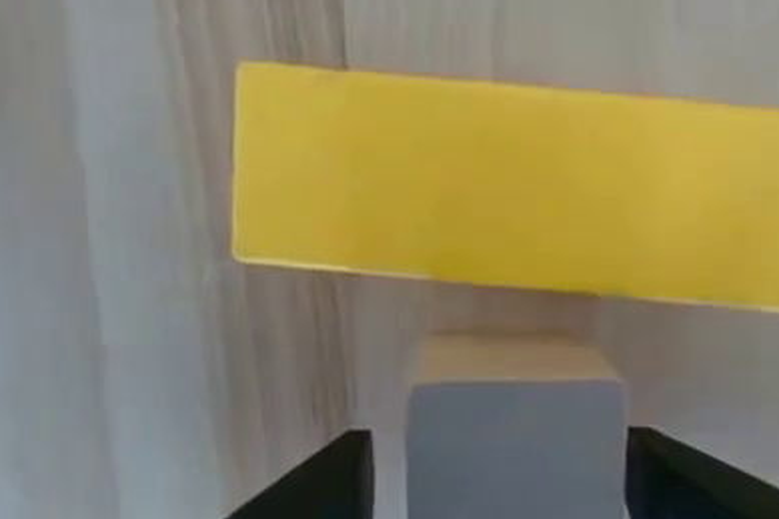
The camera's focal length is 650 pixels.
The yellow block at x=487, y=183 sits 5 cm from the gripper's fingertips.
